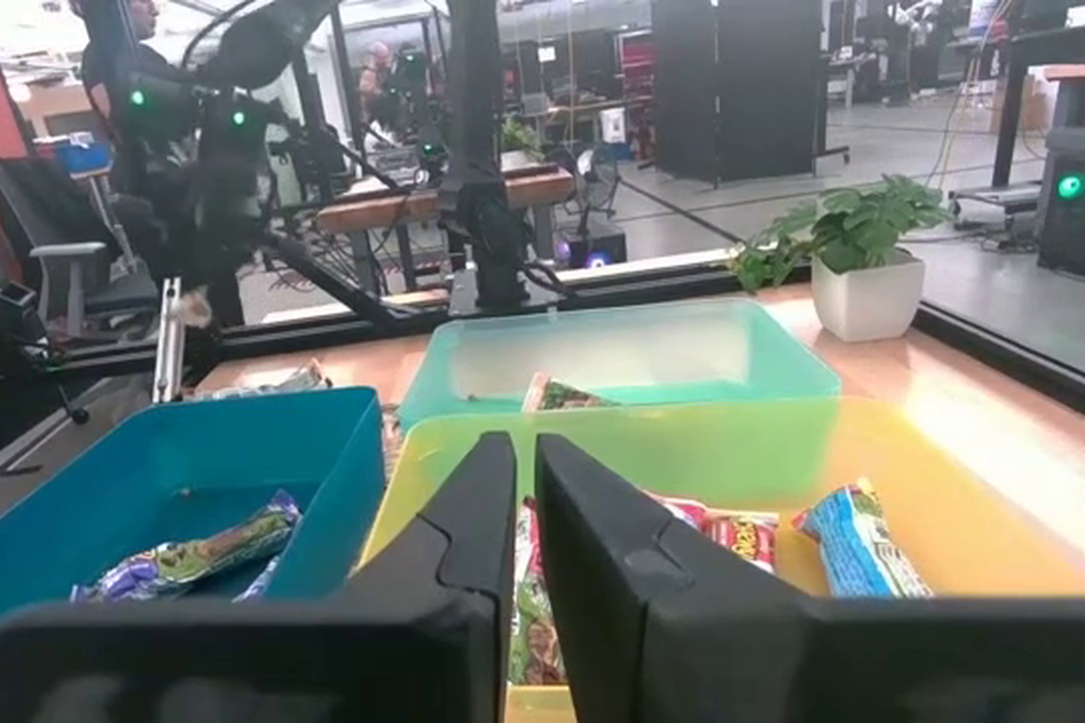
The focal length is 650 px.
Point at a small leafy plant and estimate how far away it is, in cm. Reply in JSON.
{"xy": [844, 227], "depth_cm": 52.1}
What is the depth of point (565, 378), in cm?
55.5
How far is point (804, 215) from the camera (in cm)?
55.3
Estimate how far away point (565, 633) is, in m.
0.087
